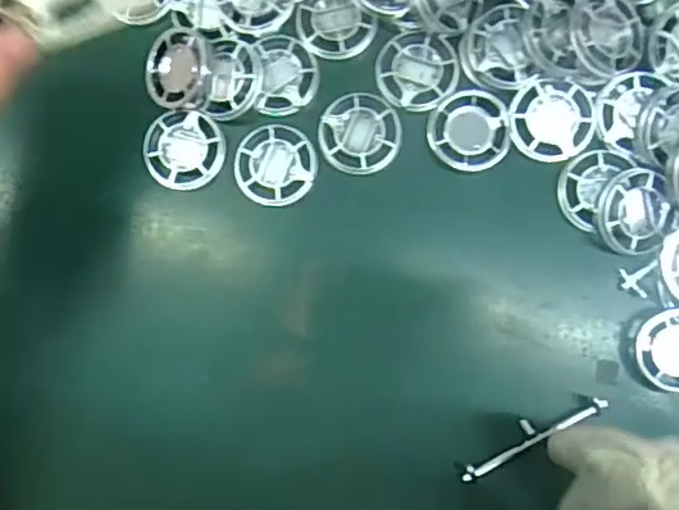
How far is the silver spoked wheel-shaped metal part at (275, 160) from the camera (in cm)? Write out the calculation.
Edge pixels: (233, 165), (317, 165)
Real size ~ 4.1 cm
Size in the image = 317 - 233 = 84 px
Focal length ~ 720 px
Depth = focal length * real size / size in the image = 720 * 4.1 / 84 = 35.1 cm
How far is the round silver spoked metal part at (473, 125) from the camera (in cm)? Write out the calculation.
Edge pixels: (426, 131), (509, 131)
Real size ~ 4.0 cm
Size in the image = 509 - 426 = 83 px
Depth = focal length * real size / size in the image = 720 * 4.0 / 83 = 34.7 cm
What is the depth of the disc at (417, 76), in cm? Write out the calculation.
Edge pixels: (374, 71), (460, 71)
Real size ~ 4.1 cm
Size in the image = 460 - 374 = 86 px
Depth = focal length * real size / size in the image = 720 * 4.1 / 86 = 34.3 cm
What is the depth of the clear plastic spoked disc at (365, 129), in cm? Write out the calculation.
Edge pixels: (317, 134), (402, 134)
Real size ~ 4.1 cm
Size in the image = 402 - 317 = 85 px
Depth = focal length * real size / size in the image = 720 * 4.1 / 85 = 34.7 cm
